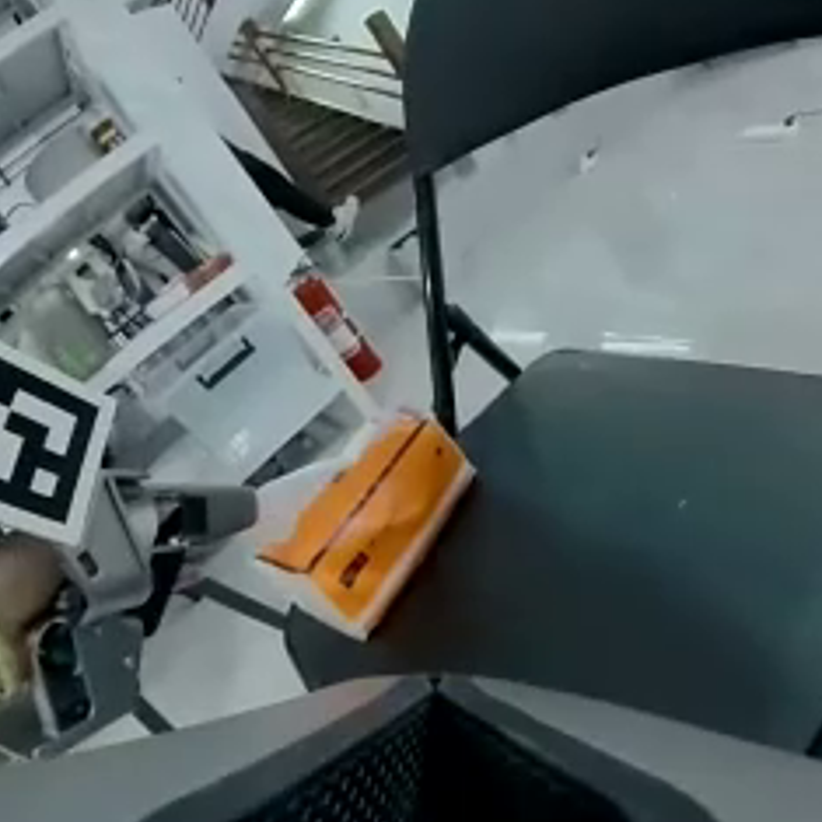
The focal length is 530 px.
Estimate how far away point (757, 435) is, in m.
0.310
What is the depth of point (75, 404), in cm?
18.4
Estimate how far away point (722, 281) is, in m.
1.224
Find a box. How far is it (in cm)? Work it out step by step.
Pixel: (365, 512)
Edges: (311, 592), (457, 446)
Span in the image = √((457 - 311)² + (592 - 446)²) = 206 px
Physical span ≈ 15.2 cm
Depth = focal length · physical span / span in the image = 530 · 15.2 / 206 = 39.1 cm
